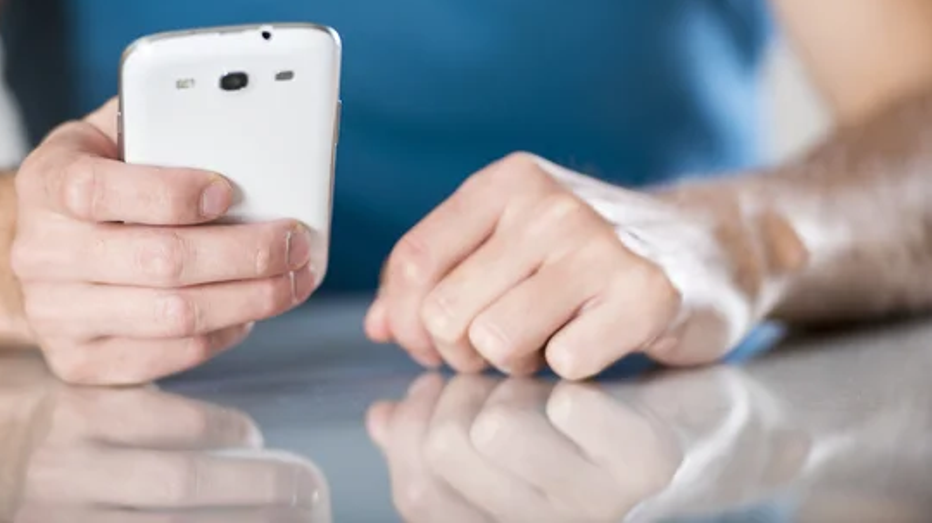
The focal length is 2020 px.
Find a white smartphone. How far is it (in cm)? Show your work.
Position in the image: (240, 118)
Edge pixels: (126, 49), (333, 173)
Size in the image = √((333 - 126)² + (173 - 49)²) = 241 px
Physical size ≈ 8.0 cm
Depth = focal length × physical size / size in the image = 2020 × 8.0 / 241 = 67.1 cm
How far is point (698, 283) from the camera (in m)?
0.694
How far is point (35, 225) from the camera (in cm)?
68.6
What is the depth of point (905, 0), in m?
0.950
